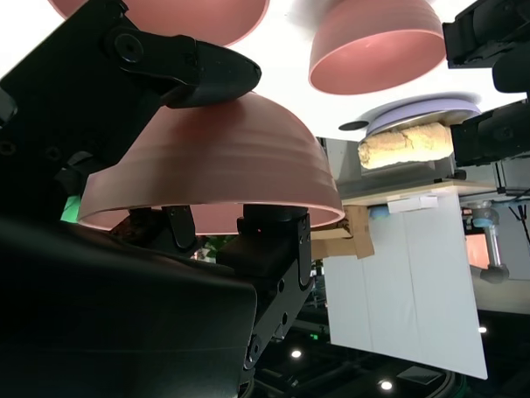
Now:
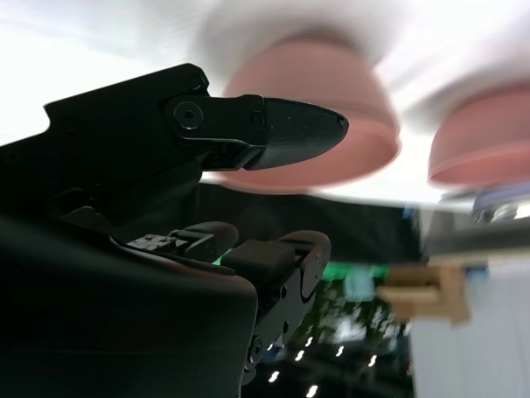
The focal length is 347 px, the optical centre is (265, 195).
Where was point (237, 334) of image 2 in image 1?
on the gripper
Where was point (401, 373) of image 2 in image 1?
[321, 307]
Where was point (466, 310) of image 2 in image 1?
[370, 245]
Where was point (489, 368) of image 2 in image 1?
[387, 292]
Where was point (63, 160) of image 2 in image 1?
on the gripper
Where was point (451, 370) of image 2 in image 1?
[358, 298]
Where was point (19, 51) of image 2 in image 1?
out of view
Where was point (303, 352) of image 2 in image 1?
hidden
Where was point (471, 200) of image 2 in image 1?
[365, 129]
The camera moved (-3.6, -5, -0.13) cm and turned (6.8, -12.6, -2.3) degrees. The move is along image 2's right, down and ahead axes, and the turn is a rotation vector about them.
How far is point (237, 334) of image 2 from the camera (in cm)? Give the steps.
In image 1: it moves with the camera, so can't triangulate
Depth by eye ≈ 7.8 cm
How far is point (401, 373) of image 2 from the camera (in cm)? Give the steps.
In image 1: (321, 307)
Lens distortion: small
With the camera's turn undone = (321, 307) rotated by (-6.8, 12.6, 2.3) degrees = (403, 368)
Disparity in y = 368 − 373 = -5 px, too small to triangulate
Depth by eye ≈ 404.1 cm
